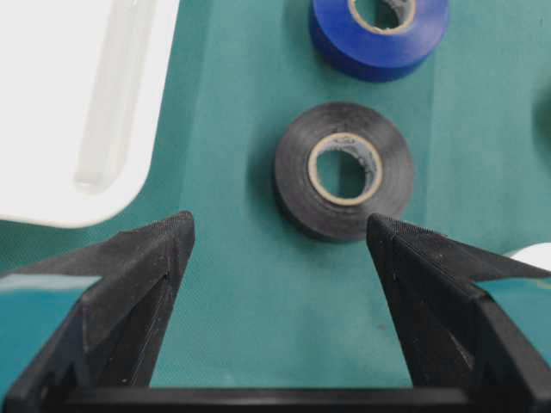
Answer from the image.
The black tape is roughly 70 millimetres across.
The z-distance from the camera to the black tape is 264 millimetres.
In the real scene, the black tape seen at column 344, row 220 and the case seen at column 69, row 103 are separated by 150 millimetres, point to point.
